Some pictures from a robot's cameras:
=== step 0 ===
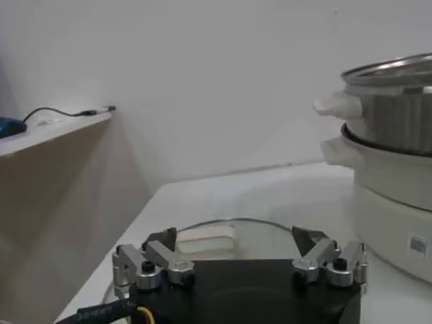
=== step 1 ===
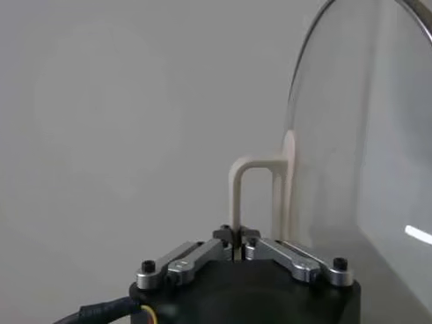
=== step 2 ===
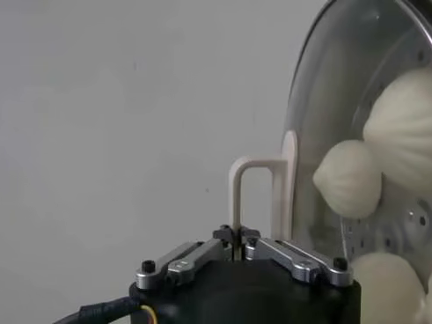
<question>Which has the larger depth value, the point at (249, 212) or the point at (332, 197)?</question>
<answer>the point at (249, 212)</answer>
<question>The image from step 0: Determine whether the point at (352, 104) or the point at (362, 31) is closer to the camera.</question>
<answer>the point at (352, 104)</answer>
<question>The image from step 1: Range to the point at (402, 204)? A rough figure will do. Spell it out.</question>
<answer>sixteen inches</answer>
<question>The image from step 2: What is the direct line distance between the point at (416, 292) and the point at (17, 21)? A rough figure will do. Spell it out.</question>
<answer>twenty-six inches</answer>
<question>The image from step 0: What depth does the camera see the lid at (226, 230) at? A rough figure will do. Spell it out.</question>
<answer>fourteen inches</answer>
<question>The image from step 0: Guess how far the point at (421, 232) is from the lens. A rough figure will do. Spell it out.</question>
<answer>eleven inches</answer>
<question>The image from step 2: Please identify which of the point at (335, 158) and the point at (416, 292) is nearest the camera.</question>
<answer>the point at (416, 292)</answer>
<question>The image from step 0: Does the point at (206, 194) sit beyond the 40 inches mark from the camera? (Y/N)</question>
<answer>N</answer>
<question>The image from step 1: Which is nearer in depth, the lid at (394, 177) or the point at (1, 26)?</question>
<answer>the lid at (394, 177)</answer>
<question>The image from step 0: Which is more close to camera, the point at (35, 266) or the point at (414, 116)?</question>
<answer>the point at (414, 116)</answer>
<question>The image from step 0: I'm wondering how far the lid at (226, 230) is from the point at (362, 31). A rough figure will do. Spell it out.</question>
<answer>twenty-one inches</answer>
